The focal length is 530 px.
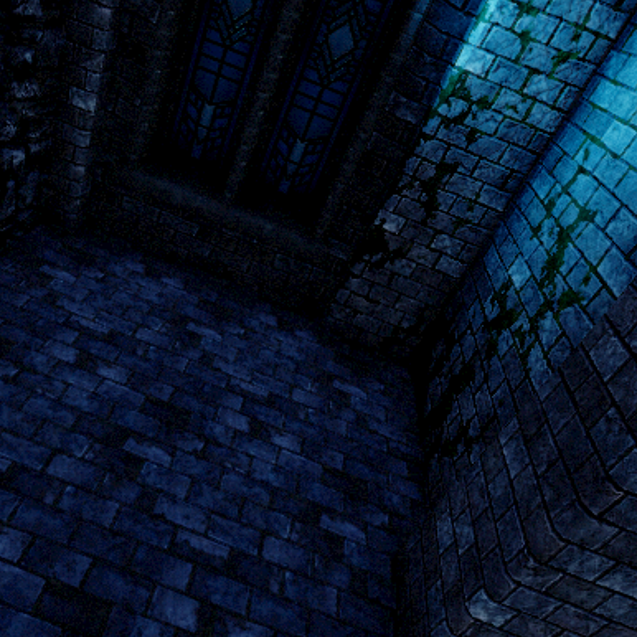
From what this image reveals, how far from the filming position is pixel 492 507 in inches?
121

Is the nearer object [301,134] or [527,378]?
[527,378]

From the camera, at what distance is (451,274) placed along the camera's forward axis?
17.2 feet

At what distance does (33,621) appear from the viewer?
270 centimetres

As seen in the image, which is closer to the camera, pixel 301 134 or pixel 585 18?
pixel 585 18

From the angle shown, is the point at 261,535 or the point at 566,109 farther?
the point at 566,109

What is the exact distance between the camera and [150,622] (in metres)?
2.95

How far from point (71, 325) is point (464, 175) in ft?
11.9

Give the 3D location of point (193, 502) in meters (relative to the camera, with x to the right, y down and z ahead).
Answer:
(-0.86, 1.23, 3.60)

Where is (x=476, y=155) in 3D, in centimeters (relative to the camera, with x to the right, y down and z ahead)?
(131, -140, 459)

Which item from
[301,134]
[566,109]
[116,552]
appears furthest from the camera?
[301,134]

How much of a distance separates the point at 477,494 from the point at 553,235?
2023mm

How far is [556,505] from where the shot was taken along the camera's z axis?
262 centimetres

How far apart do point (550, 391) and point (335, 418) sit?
86.3 inches

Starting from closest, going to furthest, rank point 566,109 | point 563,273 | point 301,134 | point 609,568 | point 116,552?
point 609,568, point 116,552, point 563,273, point 566,109, point 301,134

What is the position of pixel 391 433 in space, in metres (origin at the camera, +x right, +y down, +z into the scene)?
(0.63, 1.01, 4.97)

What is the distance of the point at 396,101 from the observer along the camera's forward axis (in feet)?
15.2

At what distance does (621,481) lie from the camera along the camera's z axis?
92.5 inches

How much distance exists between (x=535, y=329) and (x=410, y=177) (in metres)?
1.71

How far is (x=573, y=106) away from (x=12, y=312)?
487 centimetres

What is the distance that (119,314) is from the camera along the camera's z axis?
4681 mm

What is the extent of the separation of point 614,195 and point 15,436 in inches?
166

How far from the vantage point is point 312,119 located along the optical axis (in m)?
5.12
